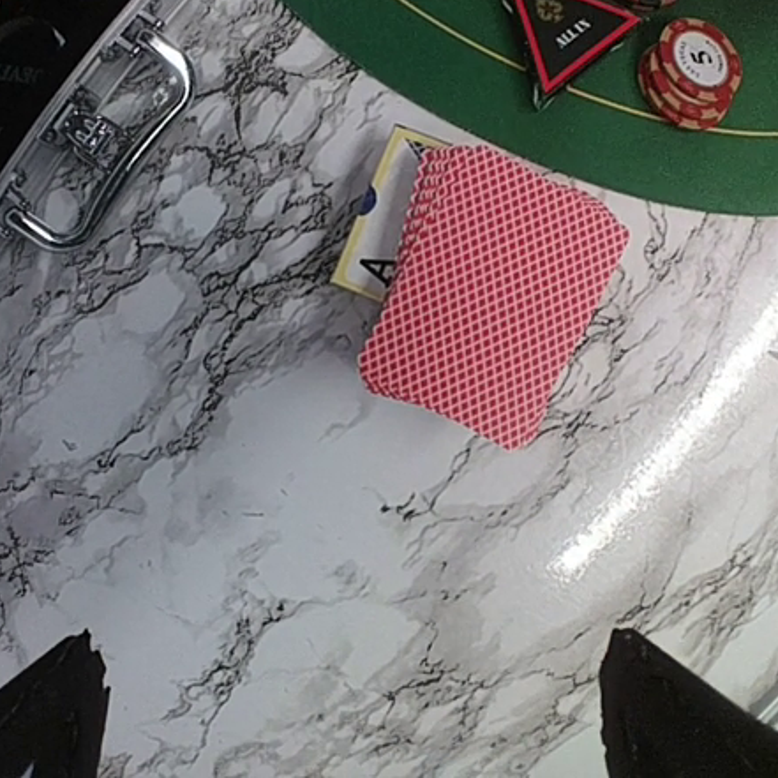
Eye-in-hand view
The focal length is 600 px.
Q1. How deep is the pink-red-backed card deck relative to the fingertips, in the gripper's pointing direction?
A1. About 12.4 cm.

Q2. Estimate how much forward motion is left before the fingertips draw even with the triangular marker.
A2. 18.6 cm ahead.

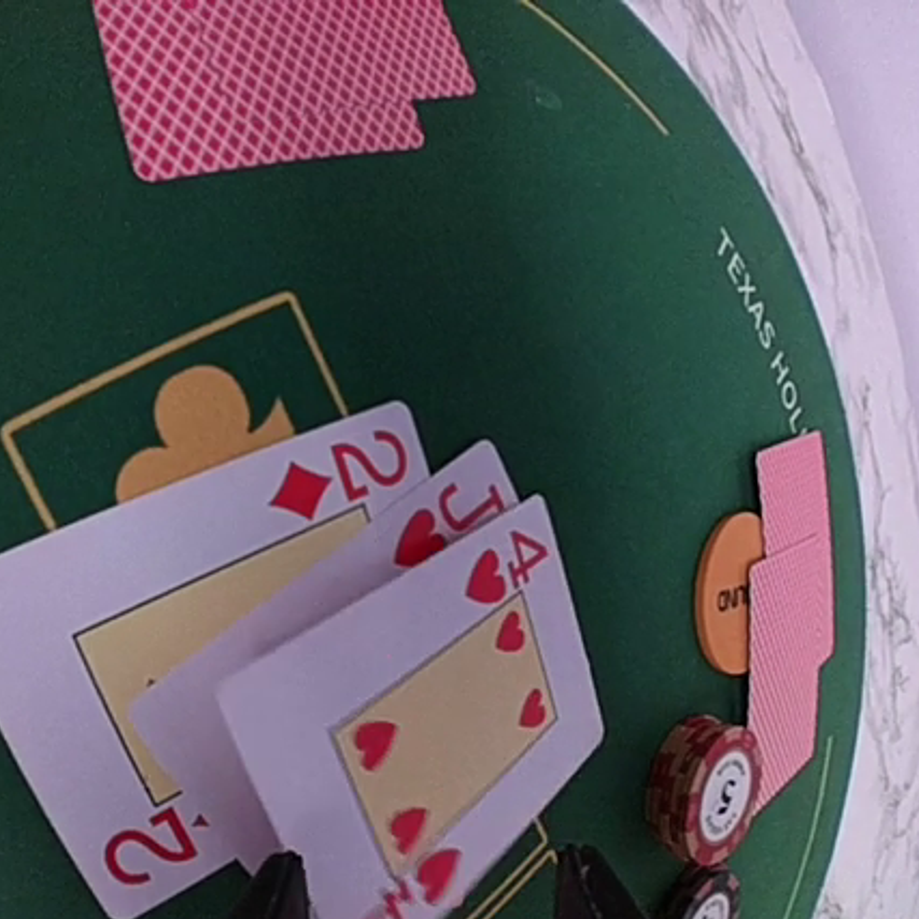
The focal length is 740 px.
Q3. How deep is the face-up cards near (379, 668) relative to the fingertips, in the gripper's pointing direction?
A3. About 4.2 cm.

